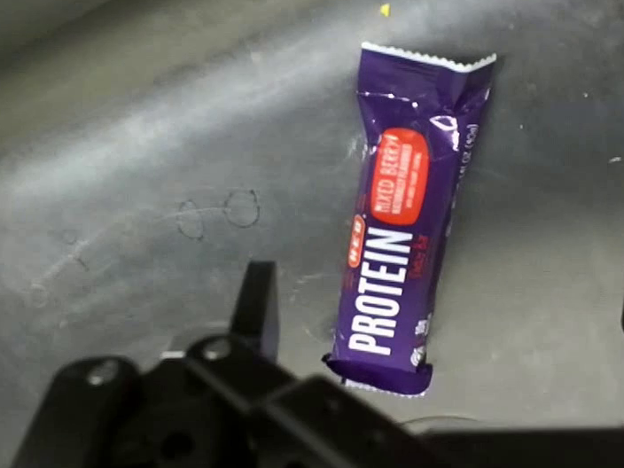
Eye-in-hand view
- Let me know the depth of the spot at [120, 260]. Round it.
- The camera is 11 inches from the spot at [120, 260].
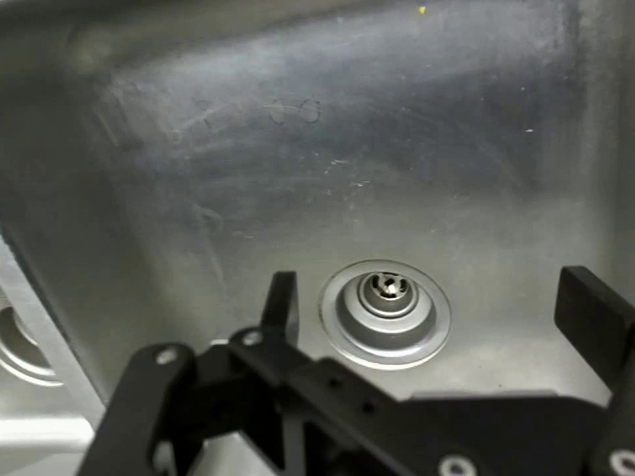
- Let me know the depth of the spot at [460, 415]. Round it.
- The camera is 4 inches from the spot at [460, 415].
